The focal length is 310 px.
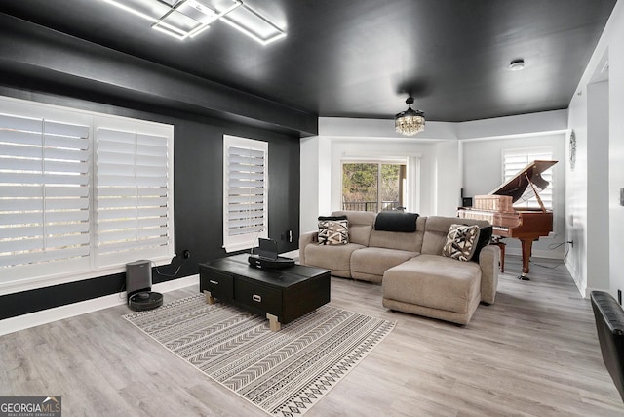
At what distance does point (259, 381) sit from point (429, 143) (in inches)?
234

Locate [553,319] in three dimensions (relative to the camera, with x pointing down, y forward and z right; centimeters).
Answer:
(110, 302, 239)

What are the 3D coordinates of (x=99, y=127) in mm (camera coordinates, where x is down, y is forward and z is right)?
(-869, 3285, -2278)

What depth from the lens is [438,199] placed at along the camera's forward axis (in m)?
6.55

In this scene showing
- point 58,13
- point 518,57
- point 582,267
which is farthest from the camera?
point 582,267

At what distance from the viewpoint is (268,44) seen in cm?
287

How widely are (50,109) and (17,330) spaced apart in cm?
206

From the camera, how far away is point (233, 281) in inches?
123

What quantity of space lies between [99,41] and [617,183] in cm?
448

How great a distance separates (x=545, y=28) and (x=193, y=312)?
4204 mm

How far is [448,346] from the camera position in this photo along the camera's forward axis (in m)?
2.51

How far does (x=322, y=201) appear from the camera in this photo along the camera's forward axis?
6.01m

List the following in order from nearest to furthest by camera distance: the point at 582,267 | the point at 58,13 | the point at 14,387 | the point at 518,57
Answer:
1. the point at 14,387
2. the point at 58,13
3. the point at 518,57
4. the point at 582,267

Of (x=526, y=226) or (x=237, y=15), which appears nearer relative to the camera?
(x=237, y=15)

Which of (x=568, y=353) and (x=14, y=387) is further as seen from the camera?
(x=568, y=353)

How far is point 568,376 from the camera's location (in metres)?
2.08

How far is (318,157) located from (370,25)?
131 inches

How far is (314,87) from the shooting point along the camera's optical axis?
4121 mm

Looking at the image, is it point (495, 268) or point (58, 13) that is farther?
point (495, 268)

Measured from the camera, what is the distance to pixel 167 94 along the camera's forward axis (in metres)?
3.42

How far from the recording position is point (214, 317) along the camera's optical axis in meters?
3.06

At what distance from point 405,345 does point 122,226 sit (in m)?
3.18

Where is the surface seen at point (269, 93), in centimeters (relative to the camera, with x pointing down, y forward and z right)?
(-164, 435, -60)
